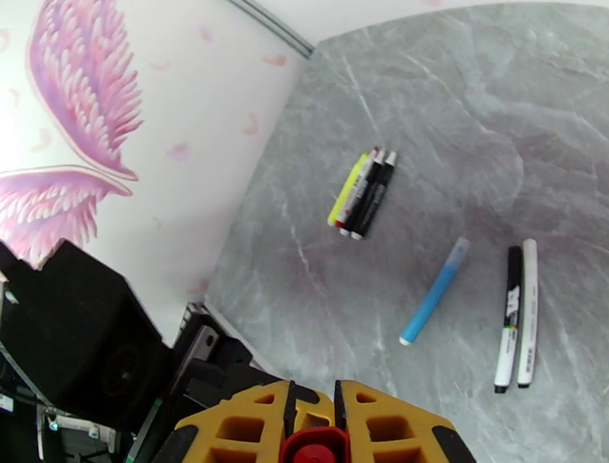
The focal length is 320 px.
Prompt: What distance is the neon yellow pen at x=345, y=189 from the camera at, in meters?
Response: It's about 0.466 m away.

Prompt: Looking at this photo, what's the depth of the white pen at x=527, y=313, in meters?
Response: The depth is 0.243 m.

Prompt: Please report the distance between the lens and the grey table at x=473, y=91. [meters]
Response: It's roughly 0.372 m from the lens.

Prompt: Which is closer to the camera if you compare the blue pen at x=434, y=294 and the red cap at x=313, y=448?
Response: The red cap is in front.

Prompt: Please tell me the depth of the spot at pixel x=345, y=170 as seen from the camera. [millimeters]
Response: Approximately 505 mm.

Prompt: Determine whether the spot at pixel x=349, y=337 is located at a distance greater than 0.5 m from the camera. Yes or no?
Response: no

